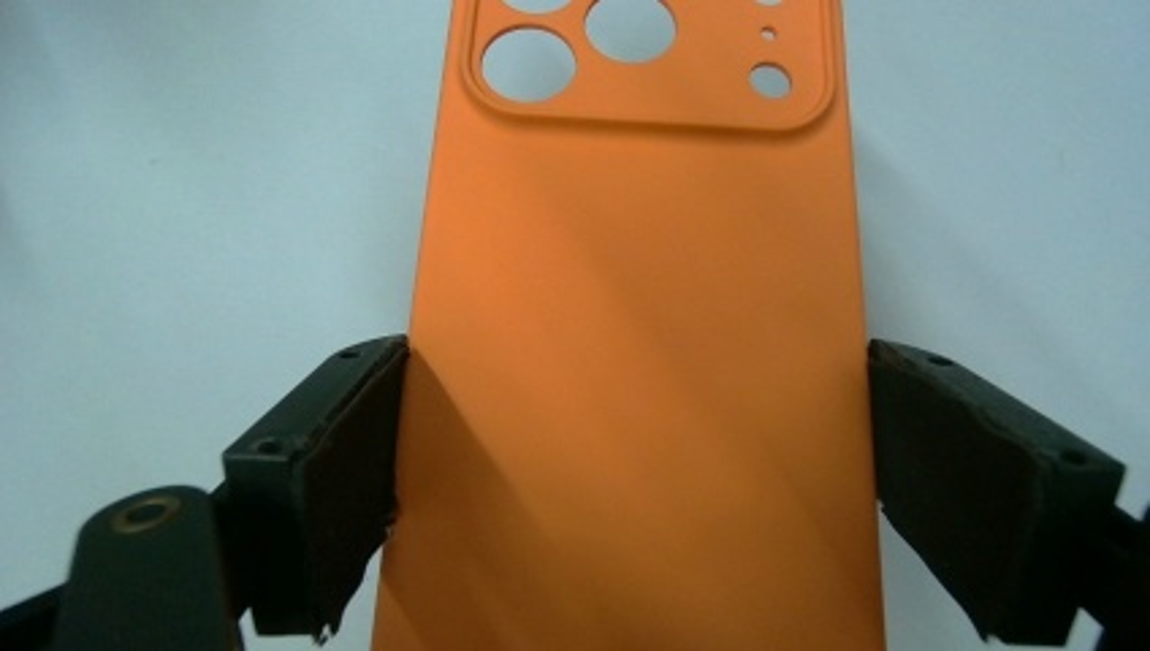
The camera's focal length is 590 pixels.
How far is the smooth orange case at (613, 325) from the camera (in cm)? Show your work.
Real size ≈ 6.5 cm
Opposite edges: (413, 325), (863, 325)
Size in pixels = 863 − 413 = 450 px
Depth = focal length × real size ÷ size in pixels = 590 × 6.5 ÷ 450 = 8.5 cm
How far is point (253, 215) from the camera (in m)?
0.168
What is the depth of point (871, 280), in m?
0.152
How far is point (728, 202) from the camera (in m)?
0.088
